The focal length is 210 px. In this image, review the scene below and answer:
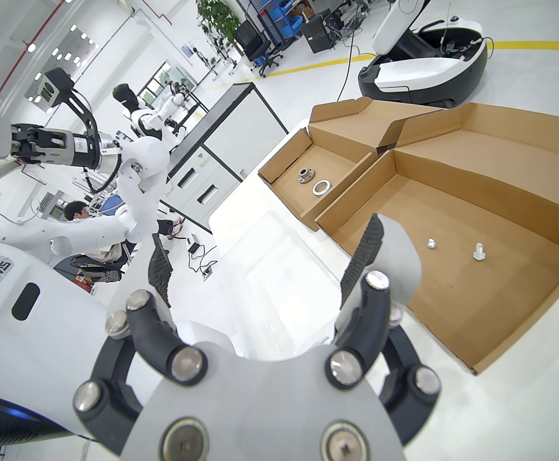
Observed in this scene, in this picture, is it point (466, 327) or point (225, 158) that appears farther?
point (225, 158)

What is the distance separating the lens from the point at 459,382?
0.778 feet

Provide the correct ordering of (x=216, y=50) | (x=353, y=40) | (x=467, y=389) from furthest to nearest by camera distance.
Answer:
(x=216, y=50) > (x=353, y=40) > (x=467, y=389)

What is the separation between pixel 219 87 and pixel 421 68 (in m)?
4.30

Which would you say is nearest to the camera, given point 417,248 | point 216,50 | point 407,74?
point 417,248

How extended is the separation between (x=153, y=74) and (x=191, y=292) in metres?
5.53

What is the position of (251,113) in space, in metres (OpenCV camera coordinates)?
(-0.083, -0.509, 0.954)

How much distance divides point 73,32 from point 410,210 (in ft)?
24.27

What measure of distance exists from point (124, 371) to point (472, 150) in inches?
20.41

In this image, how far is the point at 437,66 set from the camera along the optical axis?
41.86 inches

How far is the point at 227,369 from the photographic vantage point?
0.06 meters

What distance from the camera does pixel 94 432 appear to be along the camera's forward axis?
0.05 m

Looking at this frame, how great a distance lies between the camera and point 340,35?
292.6 cm

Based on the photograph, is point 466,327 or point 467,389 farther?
point 466,327

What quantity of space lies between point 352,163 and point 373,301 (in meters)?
0.55

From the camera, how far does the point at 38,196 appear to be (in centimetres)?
507.2

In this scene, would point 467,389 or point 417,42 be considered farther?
point 417,42

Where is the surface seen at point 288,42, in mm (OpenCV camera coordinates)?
(416, -3842, 4226)

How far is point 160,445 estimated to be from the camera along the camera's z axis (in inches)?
1.67

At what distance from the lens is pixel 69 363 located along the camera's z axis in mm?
304

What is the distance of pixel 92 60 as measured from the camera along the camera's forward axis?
4.50m

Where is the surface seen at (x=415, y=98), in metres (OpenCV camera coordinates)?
(0.897, -0.768, 1.197)

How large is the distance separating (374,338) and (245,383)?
4.0 centimetres
